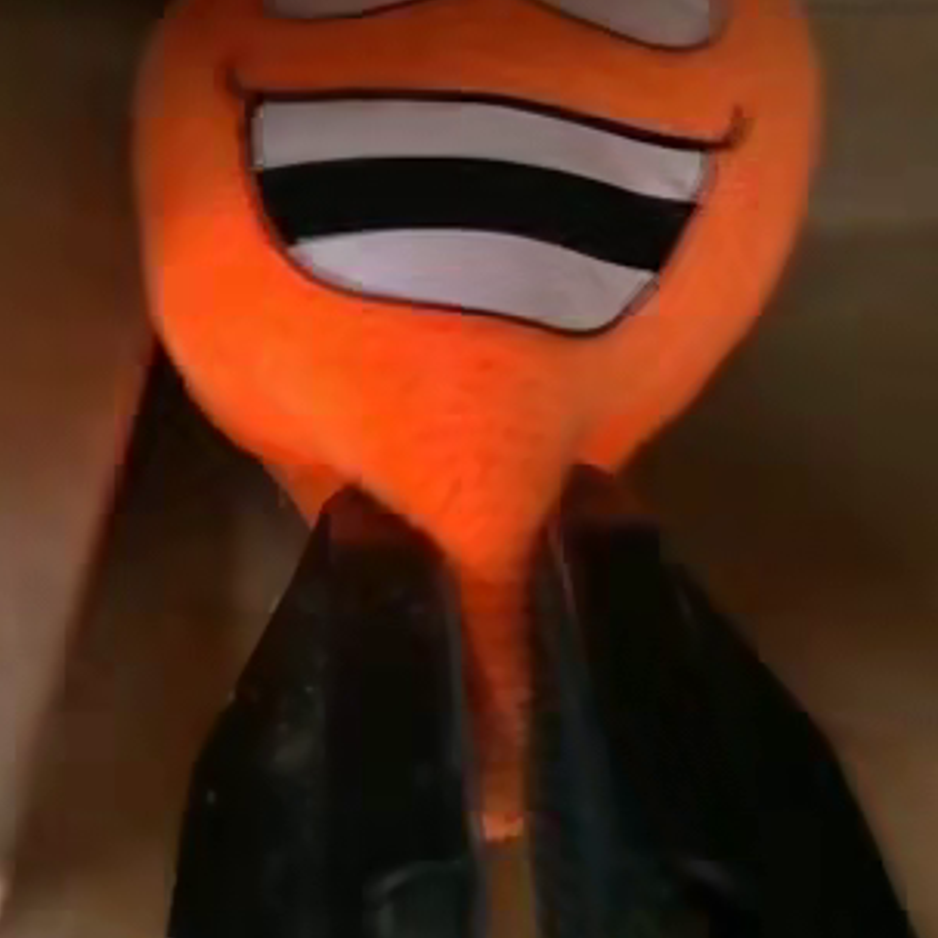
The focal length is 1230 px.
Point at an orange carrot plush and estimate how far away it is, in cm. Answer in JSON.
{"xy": [475, 140], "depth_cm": 9.5}
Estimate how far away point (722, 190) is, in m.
0.102
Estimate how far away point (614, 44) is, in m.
0.103
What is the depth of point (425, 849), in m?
0.063
